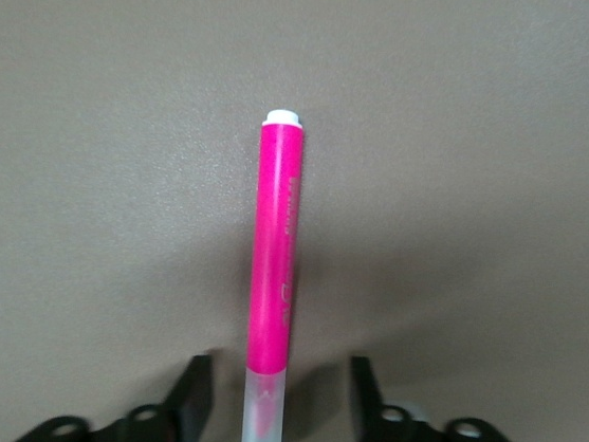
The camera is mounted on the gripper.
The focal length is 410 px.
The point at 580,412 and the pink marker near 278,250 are 13.9 centimeters apart.
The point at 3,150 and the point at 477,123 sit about 17.9 centimeters from each other.
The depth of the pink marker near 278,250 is 14.4 centimeters.
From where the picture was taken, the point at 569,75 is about 15.7 centimeters away.
